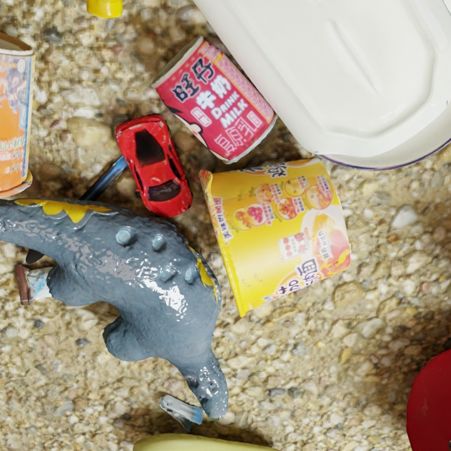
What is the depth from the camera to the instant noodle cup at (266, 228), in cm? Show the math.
Edge pixels: (200, 171), (244, 316)
Real size across the view: about 13.9 cm
Size in pixels = sqrt((244 - 200)^2 + (316 - 171)^2) = 152 px
Focal length: about 570 px
Depth = focal length * real size / size in pixels = 570 * 13.9 / 152 = 52.1 cm
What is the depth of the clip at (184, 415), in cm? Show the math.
Edge pixels: (167, 394), (199, 424)
Real size across the view: about 5.2 cm
Size in pixels = sqrt((199 - 167)^2 + (424 - 394)^2) = 44 px
Depth = focal length * real size / size in pixels = 570 * 5.2 / 44 = 67.4 cm
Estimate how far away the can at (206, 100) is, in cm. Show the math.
Edge pixels: (173, 57), (258, 144)
Real size across the view: about 10.5 cm
Size in pixels = sqrt((258 - 173)^2 + (144 - 57)^2) = 122 px
Depth = focal length * real size / size in pixels = 570 * 10.5 / 122 = 49.1 cm
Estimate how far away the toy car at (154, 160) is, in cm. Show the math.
Edge pixels: (136, 118), (173, 217)
Real size across the view: about 9.8 cm
Size in pixels = sqrt((173 - 136)^2 + (217 - 118)^2) = 106 px
Depth = focal length * real size / size in pixels = 570 * 9.8 / 106 = 52.7 cm
